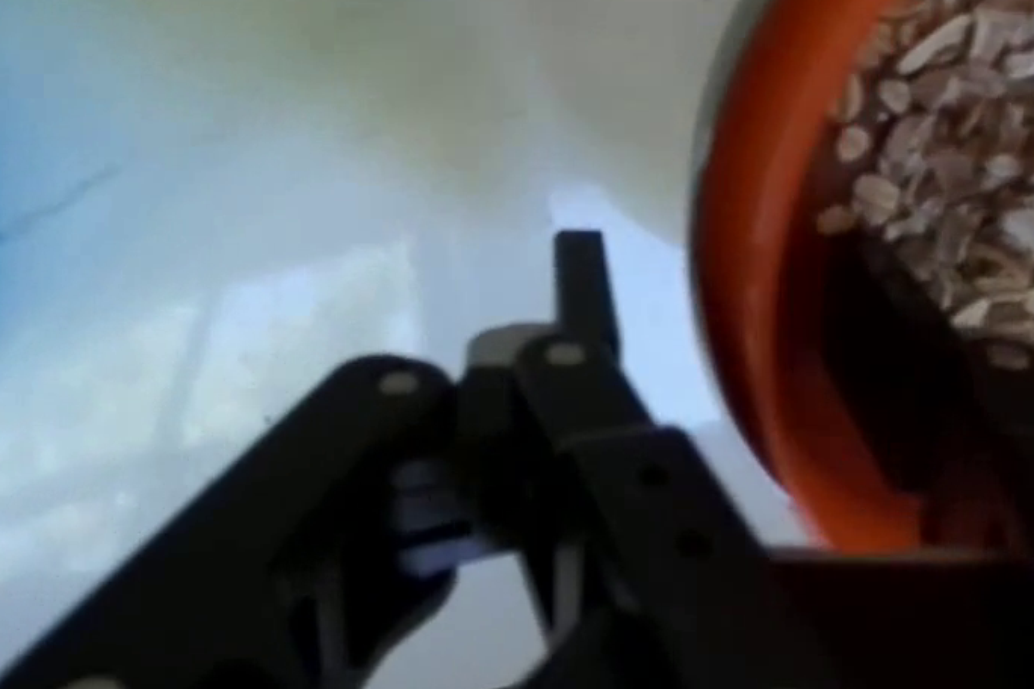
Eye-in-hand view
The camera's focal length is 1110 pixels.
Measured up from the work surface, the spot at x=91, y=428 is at 0.000 meters.
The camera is 0.178 meters above the work surface.
